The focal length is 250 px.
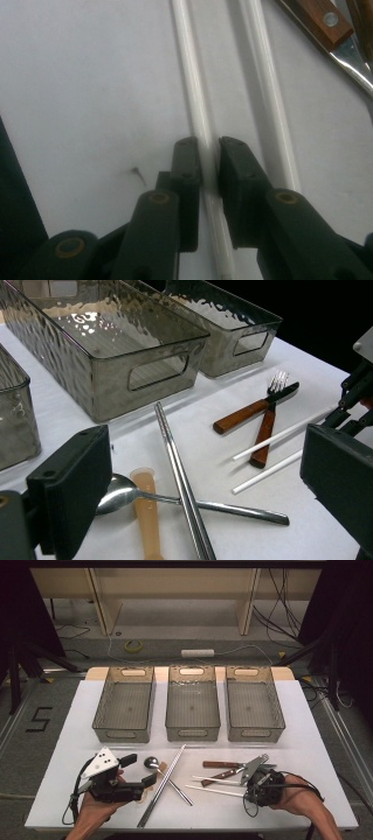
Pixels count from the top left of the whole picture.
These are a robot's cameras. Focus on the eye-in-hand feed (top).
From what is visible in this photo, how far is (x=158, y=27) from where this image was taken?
0.360 feet

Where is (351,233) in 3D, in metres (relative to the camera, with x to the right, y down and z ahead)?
(0.075, 0.043, 0.115)

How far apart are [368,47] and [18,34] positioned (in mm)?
149

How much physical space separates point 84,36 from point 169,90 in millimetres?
43

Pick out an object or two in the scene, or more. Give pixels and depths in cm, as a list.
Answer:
- white chopstick [196,105]: 11.1 cm

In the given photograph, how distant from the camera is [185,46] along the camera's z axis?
0.110m

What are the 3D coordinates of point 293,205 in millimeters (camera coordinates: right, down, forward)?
(27, 17, 64)

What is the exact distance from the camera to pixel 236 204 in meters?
0.072

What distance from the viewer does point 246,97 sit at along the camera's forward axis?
112 mm

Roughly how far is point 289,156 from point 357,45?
0.182 ft

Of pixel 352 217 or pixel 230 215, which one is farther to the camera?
pixel 352 217

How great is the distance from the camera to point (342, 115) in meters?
0.113

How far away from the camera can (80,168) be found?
10.9cm

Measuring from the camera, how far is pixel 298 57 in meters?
0.112

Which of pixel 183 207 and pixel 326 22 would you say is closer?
pixel 183 207

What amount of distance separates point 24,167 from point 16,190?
0.012 meters

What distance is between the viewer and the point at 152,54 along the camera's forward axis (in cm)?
11.0
